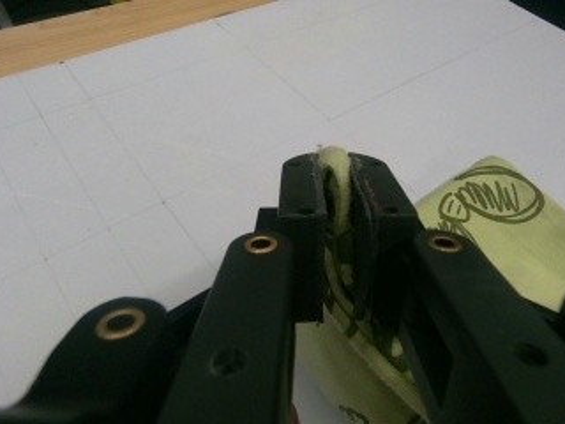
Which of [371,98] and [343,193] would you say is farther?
[371,98]

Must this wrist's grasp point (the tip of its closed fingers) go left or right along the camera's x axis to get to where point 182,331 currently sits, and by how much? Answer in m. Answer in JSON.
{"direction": "left", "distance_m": 0.031}

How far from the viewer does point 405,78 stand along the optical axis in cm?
29.3

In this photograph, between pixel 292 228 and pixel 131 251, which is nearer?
pixel 292 228

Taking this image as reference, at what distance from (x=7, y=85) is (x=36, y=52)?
2.70 inches

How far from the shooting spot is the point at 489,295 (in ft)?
0.20

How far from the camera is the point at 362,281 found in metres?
0.09

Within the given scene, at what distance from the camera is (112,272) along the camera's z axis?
0.614 ft

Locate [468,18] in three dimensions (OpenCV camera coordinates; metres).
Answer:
(0.180, -0.187, 0.356)

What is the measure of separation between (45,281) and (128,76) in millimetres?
156

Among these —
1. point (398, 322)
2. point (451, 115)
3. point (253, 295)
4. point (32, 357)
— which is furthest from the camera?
point (451, 115)

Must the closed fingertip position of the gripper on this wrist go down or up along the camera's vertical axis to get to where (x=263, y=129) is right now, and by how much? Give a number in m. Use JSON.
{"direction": "up", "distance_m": 0.049}

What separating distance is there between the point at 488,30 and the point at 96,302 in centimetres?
38.6

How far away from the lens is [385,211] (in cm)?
8.4

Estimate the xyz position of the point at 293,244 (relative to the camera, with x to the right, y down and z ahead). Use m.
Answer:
(0.003, 0.007, 0.085)

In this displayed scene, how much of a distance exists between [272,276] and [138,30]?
335 millimetres

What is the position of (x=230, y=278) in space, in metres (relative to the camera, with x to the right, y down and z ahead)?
(-0.009, 0.012, 0.070)

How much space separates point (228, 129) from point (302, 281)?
0.18 m

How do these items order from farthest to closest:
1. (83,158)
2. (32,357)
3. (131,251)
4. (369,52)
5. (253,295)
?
1. (369,52)
2. (83,158)
3. (131,251)
4. (32,357)
5. (253,295)

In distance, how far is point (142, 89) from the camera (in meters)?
0.27

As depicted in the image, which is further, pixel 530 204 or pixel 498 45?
pixel 498 45

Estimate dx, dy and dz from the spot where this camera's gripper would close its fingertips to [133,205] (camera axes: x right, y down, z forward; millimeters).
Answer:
(-92, 1, 104)

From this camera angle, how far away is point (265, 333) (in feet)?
0.19

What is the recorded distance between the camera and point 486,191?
0.18m

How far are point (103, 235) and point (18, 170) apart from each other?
6.9cm

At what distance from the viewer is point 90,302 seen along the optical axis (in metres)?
0.18

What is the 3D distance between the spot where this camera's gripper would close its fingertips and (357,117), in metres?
0.17
